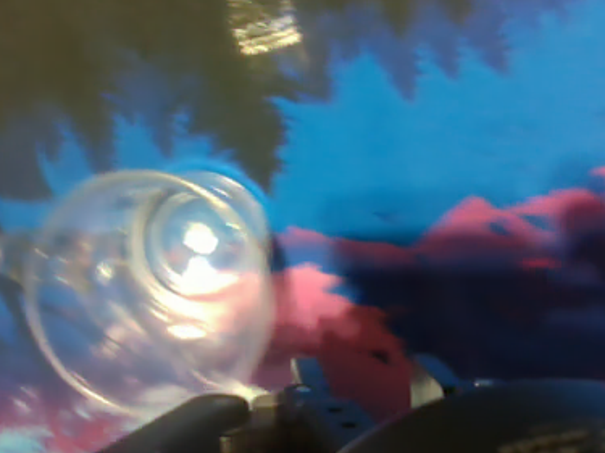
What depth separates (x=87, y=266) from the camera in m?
0.395

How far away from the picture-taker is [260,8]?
0.378 meters

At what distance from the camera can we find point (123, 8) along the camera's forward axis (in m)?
0.378

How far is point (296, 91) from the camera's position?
1.257 feet

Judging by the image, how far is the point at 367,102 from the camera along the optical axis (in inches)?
15.08

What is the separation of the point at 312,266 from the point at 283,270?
1.6 cm

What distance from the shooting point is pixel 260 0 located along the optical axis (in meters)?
0.378

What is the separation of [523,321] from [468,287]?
3.3cm

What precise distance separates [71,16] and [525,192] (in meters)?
0.255

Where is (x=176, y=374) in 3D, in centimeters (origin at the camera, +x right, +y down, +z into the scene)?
(-7.0, 8.2, 40.2)

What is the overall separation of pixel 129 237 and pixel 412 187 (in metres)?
0.153

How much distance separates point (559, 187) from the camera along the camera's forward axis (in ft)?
1.269

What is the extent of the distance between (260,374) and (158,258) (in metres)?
0.085

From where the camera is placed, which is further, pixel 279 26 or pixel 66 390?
pixel 66 390

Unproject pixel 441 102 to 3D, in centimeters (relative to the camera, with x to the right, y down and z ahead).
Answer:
(7.1, -6.4, 38.2)

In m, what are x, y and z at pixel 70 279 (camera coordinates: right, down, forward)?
(-0.128, 0.030, 0.396)

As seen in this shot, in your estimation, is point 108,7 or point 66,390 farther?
point 66,390

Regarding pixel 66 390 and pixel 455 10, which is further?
pixel 66 390

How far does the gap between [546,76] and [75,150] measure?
24.9cm

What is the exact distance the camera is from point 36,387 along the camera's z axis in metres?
0.405

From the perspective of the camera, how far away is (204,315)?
39.5cm
